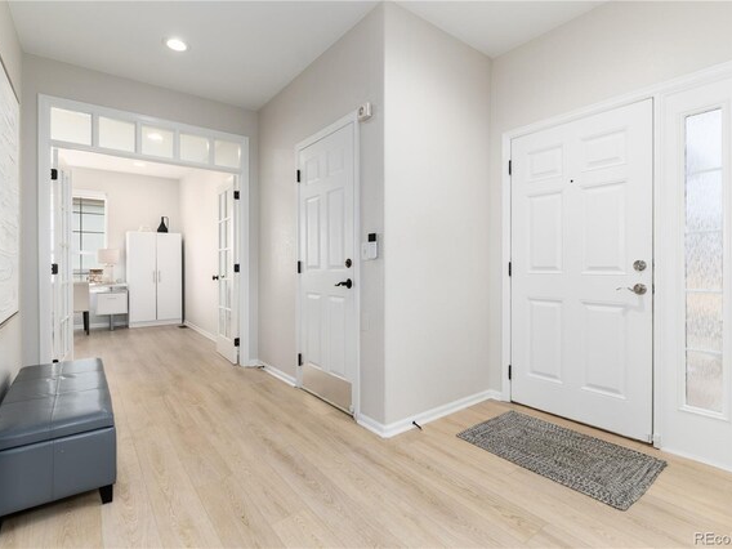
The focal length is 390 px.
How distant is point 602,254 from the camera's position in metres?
2.54

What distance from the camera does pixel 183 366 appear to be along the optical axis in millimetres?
4193

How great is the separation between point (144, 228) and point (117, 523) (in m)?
6.64

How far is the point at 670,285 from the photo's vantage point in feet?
7.41

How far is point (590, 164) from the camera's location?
8.48 ft

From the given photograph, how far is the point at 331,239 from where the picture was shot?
304cm

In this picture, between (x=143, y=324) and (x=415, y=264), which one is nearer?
(x=415, y=264)

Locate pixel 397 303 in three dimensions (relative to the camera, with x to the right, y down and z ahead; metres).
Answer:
(0.21, 0.19, 2.57)

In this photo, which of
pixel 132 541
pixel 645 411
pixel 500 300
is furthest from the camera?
pixel 500 300

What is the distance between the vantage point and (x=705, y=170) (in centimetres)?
214

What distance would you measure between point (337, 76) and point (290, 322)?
6.95 feet

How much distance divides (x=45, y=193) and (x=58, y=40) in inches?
45.4

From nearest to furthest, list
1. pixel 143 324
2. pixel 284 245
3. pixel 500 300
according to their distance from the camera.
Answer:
pixel 500 300 → pixel 284 245 → pixel 143 324

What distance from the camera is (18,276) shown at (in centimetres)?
267

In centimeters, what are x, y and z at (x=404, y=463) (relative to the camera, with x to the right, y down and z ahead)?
(21, 104, 215)

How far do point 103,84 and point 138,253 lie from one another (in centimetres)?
401

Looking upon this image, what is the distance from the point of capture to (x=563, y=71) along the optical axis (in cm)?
272

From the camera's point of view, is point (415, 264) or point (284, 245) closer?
point (415, 264)

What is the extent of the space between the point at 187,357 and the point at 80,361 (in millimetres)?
2087

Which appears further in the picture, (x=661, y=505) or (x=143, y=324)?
(x=143, y=324)

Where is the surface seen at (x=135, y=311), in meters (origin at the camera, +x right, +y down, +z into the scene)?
(-4.00, 0.64, 6.78)

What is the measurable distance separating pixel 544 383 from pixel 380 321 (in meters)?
1.34

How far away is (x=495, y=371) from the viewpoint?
3.19 m
